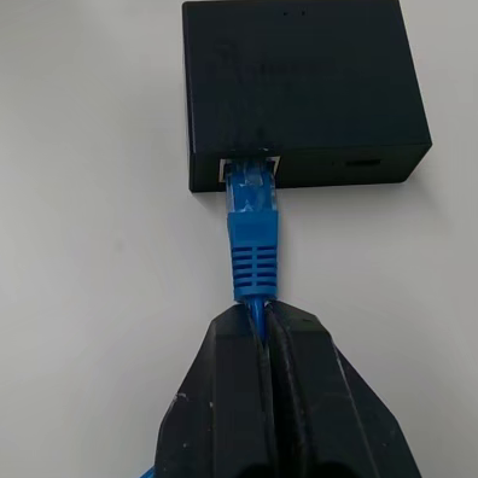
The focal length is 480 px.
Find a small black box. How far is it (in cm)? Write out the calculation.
Position in the image: (305, 82)
Endpoints: (187, 97), (417, 87)
Size in the image = √((417 - 187)² + (97 - 87)²) = 230 px
Physical size ≈ 5.4 cm
Distance = focal length × physical size / size in the image = 480 × 5.4 / 230 = 11.3 cm
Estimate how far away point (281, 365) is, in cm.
7.5
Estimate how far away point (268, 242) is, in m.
0.103
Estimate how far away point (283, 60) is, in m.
0.107
